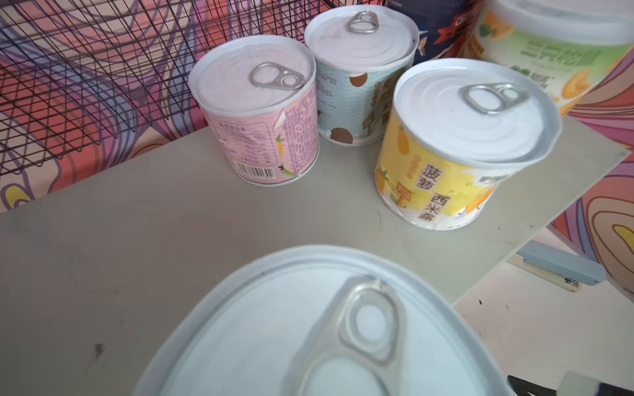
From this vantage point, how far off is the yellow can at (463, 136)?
That's 10.1 cm.
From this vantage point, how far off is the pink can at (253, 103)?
That's 12.0 cm.
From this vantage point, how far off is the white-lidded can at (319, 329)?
That's 7.9 cm.
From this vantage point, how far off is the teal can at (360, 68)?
That's 12.9 cm.
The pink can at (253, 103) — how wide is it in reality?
roughly 6.7 cm
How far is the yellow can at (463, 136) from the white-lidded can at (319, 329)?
It comes to 9.8 cm.
